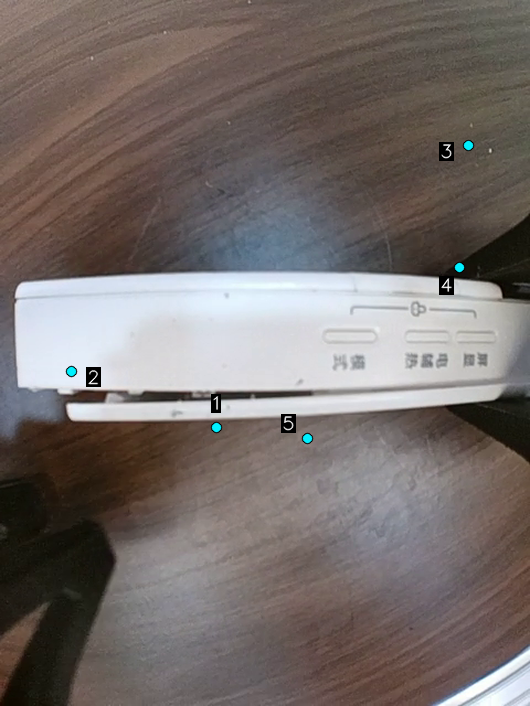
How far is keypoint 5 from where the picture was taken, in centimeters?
From where the picture was taken, keypoint 5 is about 9.5 cm away.

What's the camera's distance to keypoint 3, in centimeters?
Measured from the camera, keypoint 3 is 9.7 cm away.

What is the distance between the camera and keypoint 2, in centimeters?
Keypoint 2 lies at roughly 6.4 cm from the camera.

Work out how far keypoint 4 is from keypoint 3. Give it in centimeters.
Keypoint 3 lies at a distance from keypoint 4 of about 5.3 cm.

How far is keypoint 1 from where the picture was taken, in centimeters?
The estimated depth of keypoint 1 from the camera is 9.4 cm.

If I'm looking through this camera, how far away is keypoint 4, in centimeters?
Keypoint 4 appears at a camera distance of 8.0 cm.

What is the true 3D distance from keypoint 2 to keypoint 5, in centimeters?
As the crow flies, keypoint 2 to keypoint 5 is 6.0 cm.

